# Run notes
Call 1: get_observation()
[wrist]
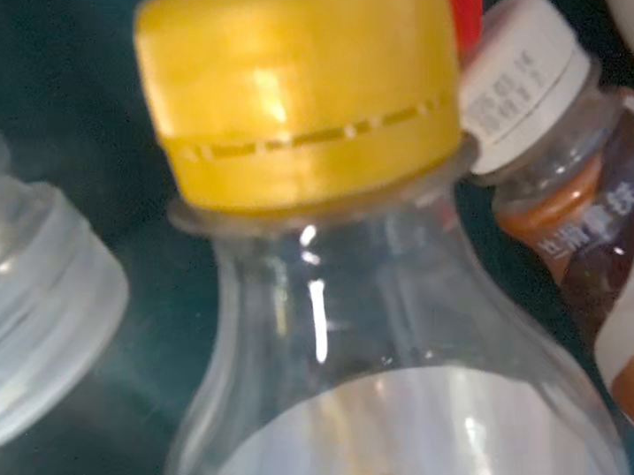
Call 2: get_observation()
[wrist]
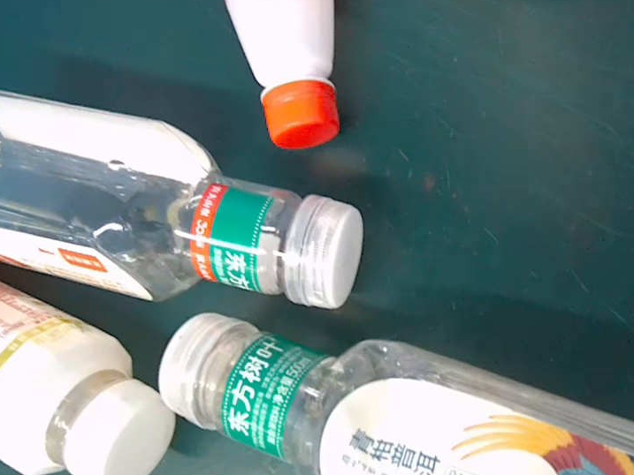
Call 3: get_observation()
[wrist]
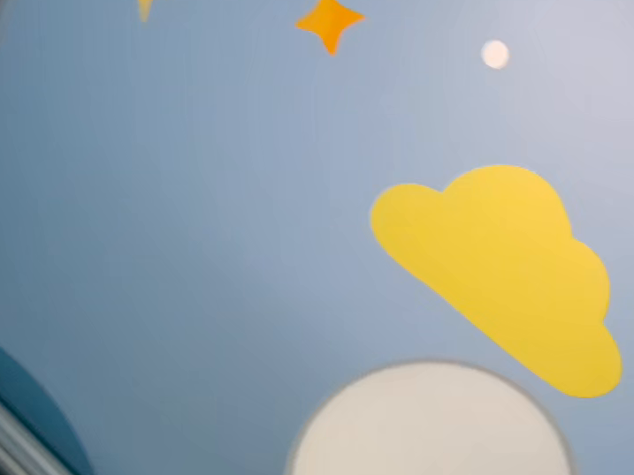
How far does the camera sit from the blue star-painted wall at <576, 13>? 18.2 inches
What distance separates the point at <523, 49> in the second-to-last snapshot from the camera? 9.8 inches
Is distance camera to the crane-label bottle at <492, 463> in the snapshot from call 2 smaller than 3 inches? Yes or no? no
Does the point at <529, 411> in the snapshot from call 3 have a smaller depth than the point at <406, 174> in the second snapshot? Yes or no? yes
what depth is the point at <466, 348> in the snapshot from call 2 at 9.1 inches
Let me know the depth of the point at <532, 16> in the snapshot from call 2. 9.8 inches
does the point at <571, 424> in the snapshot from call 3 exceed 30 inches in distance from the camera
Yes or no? no
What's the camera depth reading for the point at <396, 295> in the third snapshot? 21.3 inches
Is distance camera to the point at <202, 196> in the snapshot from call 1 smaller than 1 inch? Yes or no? no
